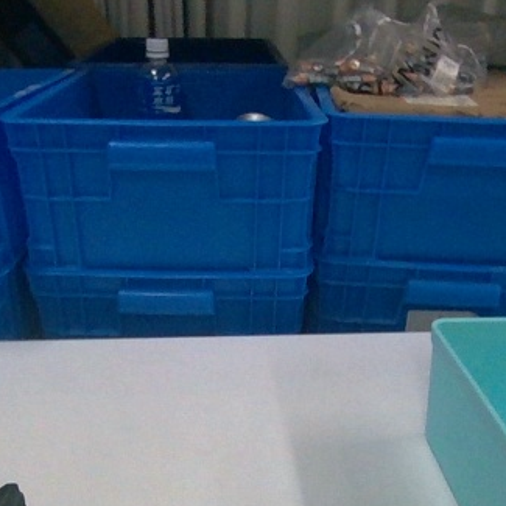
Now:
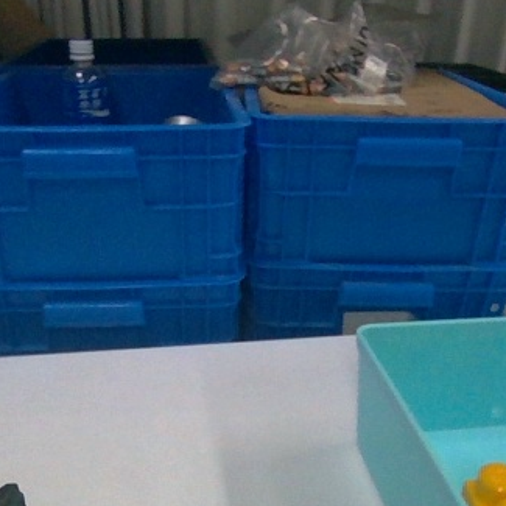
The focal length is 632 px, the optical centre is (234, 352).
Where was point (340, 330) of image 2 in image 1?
[403, 327]
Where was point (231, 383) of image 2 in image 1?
[299, 373]
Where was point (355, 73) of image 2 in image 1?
[427, 74]
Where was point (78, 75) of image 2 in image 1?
[153, 72]
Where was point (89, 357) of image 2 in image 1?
[161, 343]
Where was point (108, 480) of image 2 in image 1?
[183, 458]
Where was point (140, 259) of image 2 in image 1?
[213, 250]
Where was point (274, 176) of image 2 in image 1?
[347, 173]
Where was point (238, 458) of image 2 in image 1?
[308, 444]
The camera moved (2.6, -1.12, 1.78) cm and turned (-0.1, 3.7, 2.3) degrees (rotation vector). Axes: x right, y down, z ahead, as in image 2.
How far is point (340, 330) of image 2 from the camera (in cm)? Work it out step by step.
Match in image 1: (403, 327)
Lens distortion: small
With the camera's turn undone = (403, 327) rotated by (0.1, -3.7, -2.3) degrees = (359, 320)
Disparity in x = 359 - 340 = 19 px
Pixels from centre = 359 - 234 = 125 px
Depth = (focal length * move right - pixels from centre * move ahead) / disparity = (632 * 2.6 - 125 * 1.78) / 19 = (1643.2 - 222.5) / 19 = 1420.7 / 19 = 74.8 cm
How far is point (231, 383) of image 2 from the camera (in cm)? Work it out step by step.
Match in image 1: (299, 373)
Lens distortion: small
With the camera's turn undone = (299, 373) rotated by (0.1, -3.7, -2.3) degrees = (259, 370)
Disparity in x = 259 - 231 = 28 px
Pixels from centre = 259 - 234 = 25 px
Depth = (focal length * move right - pixels from centre * move ahead) / disparity = (632 * 2.6 - 25 * 1.78) / 28 = (1643.2 - 44.5) / 28 = 1598.7 / 28 = 57.1 cm
